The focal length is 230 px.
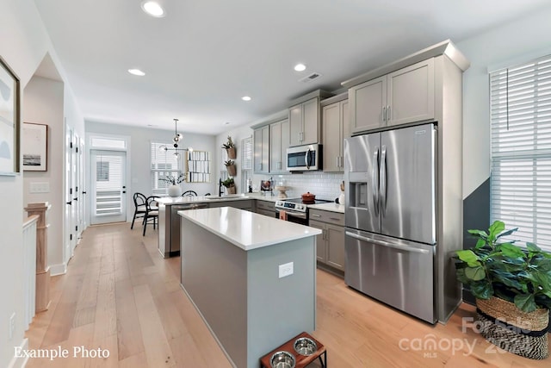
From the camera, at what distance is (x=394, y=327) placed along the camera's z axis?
2111 mm

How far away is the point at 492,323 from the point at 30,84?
549 cm

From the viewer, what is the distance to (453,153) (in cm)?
226

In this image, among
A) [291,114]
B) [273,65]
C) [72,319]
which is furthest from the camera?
[291,114]

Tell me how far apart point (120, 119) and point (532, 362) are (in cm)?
771

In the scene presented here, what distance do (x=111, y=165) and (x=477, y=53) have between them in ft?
25.3

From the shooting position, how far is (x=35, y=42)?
6.52 feet

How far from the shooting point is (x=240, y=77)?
336 centimetres

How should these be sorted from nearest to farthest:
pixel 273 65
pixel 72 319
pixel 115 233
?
pixel 72 319 → pixel 273 65 → pixel 115 233

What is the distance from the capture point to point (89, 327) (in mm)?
2053

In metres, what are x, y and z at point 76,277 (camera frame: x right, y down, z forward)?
(-2.61, 1.22, 3.04)

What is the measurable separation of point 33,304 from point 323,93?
4.23 meters

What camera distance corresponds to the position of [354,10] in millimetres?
1989

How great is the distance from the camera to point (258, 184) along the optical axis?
589 cm

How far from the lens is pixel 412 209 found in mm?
2219

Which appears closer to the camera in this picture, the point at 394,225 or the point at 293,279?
the point at 293,279

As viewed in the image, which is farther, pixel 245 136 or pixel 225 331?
pixel 245 136

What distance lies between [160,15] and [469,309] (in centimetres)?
407

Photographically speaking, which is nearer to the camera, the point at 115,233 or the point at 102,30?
the point at 102,30

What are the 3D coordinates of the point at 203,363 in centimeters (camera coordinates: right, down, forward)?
(-52, 128, 167)

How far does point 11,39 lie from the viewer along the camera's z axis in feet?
5.00

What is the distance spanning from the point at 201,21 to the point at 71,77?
2646 millimetres

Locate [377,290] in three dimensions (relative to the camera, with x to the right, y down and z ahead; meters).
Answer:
(1.09, 1.13, 2.49)
